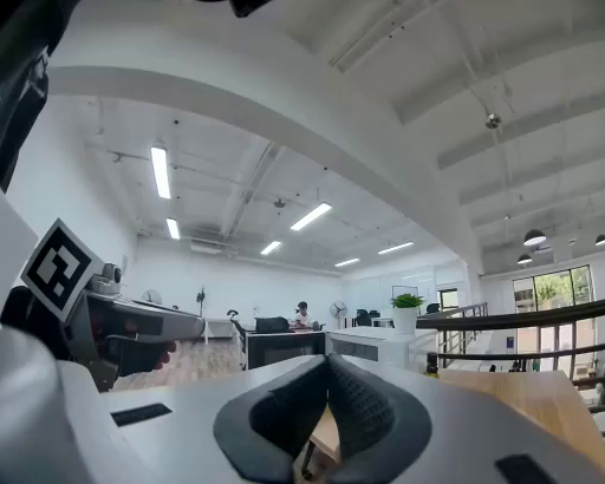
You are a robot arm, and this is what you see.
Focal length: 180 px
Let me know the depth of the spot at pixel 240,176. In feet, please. 11.5
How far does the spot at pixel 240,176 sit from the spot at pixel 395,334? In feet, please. 12.3
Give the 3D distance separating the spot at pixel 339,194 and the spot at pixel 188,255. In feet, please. 17.2
